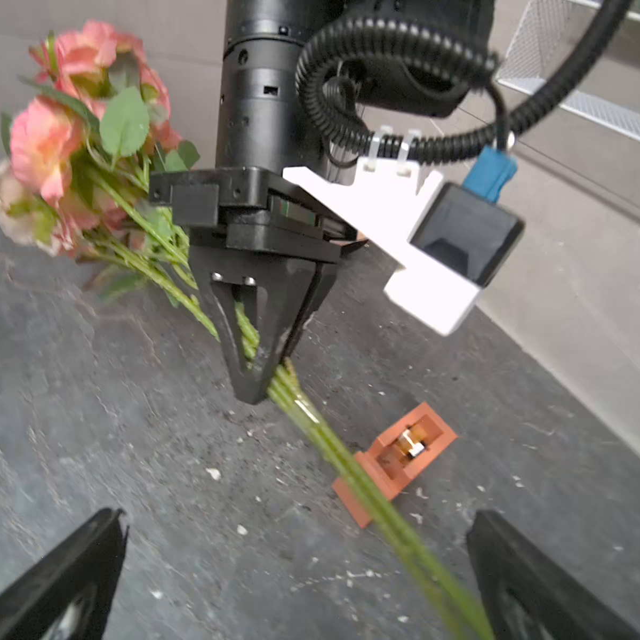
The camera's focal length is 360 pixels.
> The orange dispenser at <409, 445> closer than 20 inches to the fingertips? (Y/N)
Y
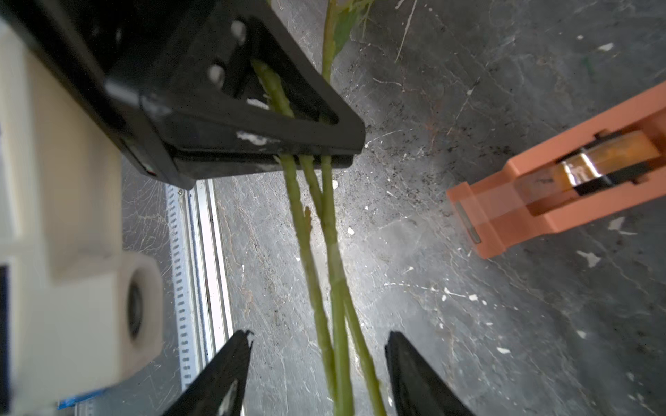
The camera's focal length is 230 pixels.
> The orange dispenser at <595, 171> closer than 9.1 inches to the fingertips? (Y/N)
Y
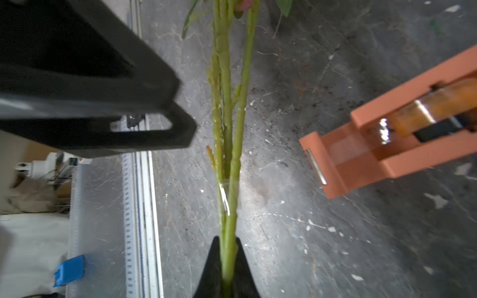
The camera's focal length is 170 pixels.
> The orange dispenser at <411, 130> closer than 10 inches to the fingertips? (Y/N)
Y
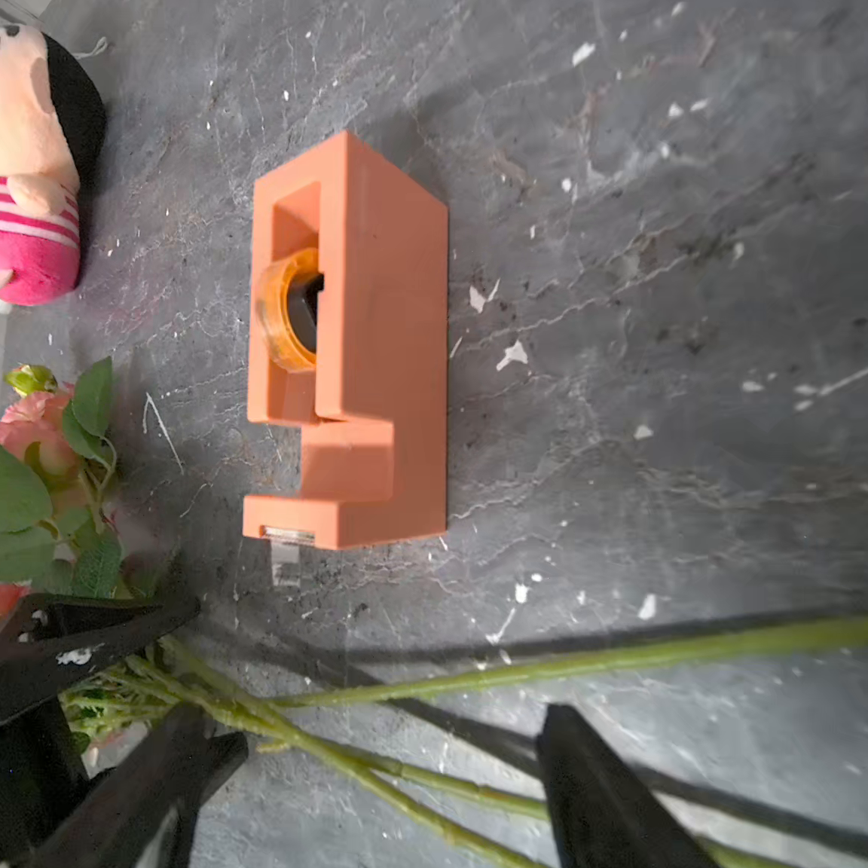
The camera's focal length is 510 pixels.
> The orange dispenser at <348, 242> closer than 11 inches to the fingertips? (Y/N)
Y
